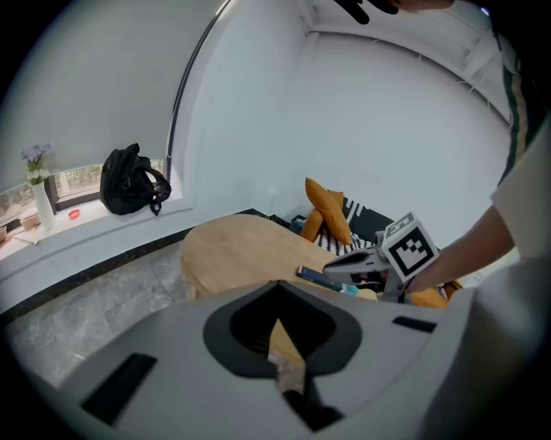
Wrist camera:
What's the z-distance of the spot at [309, 142] from the camera? Measure in m. No need to be exact. Leave out the unit.
1.3
please estimate depth for the spot at [358, 232]
Measure in m. No need to be exact. Leave out the unit.
1.2
how far away is the spot at [294, 276] from the camera in this shot
Measure in m. No need to be exact. Leave out the unit.
0.4
What distance is the spot at [292, 194] from the camera at? Measure in m. No need to be exact. Leave out the unit.
1.6
For the spot at [328, 193] and the spot at [312, 159], whose distance to the camera is larger?
spot at [312, 159]
